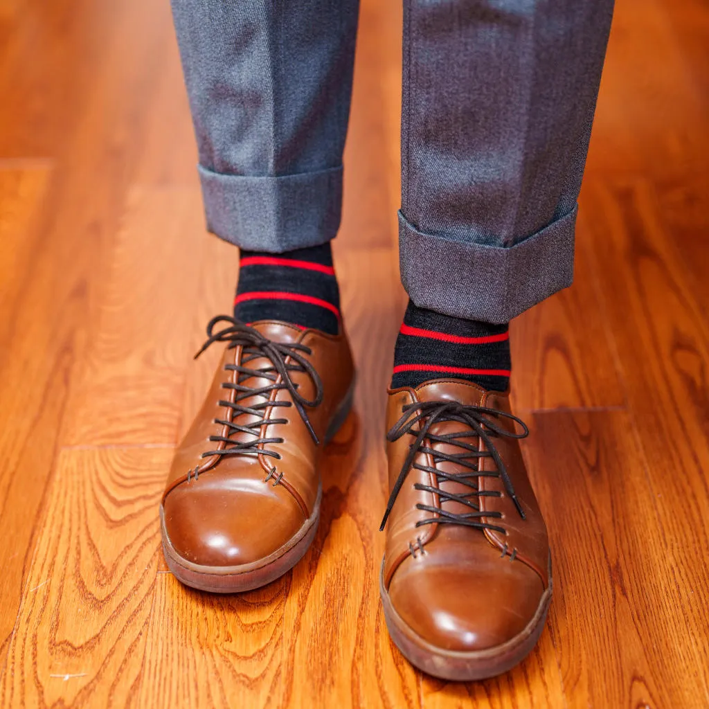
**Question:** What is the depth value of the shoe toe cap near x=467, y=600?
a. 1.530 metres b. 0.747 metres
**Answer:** b.

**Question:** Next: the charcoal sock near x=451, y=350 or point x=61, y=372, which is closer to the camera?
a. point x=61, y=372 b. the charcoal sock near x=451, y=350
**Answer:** b.

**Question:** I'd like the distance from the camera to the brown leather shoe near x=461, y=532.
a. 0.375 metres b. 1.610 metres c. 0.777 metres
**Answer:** c.

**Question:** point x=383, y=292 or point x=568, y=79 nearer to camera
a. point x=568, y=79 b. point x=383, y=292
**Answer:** a.

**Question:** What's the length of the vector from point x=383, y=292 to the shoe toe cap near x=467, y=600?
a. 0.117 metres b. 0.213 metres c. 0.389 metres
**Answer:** c.

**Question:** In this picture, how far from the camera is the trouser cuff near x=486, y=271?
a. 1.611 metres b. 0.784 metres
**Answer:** b.

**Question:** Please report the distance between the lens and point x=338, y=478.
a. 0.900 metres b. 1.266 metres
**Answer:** a.

